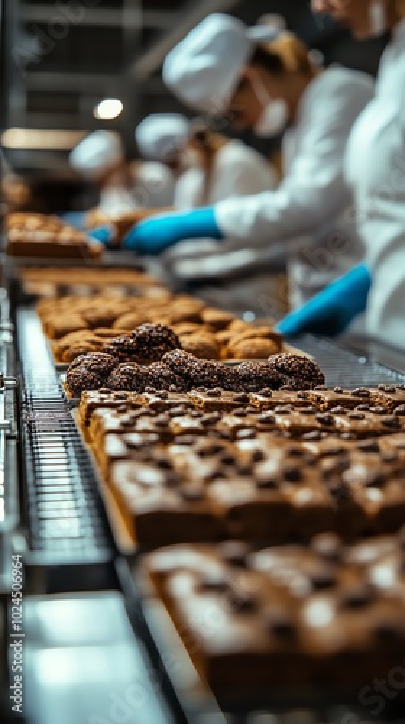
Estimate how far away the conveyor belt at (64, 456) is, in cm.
125.7
